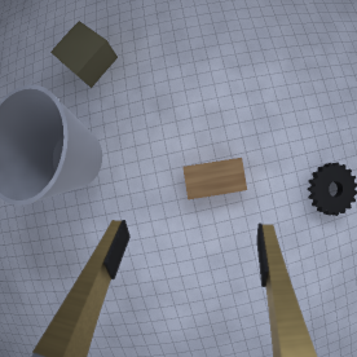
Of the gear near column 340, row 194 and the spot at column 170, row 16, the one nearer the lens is the gear near column 340, row 194.
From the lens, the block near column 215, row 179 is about 8.4 inches away.
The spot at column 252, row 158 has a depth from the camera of 8.8 inches.
